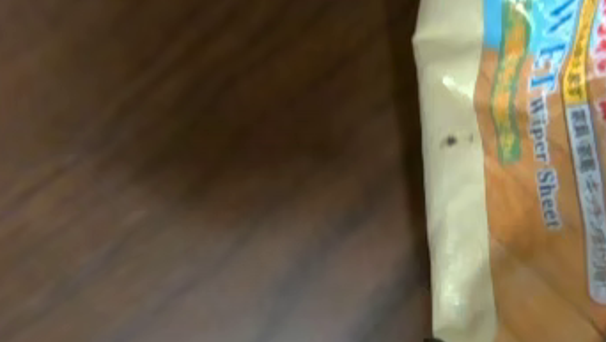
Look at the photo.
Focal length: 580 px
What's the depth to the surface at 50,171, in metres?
0.141m
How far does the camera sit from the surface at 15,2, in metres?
0.138m
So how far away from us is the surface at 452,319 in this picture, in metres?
0.133m
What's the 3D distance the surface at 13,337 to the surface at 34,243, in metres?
0.025m
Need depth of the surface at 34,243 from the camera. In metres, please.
0.142m
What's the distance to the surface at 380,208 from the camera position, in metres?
0.143m
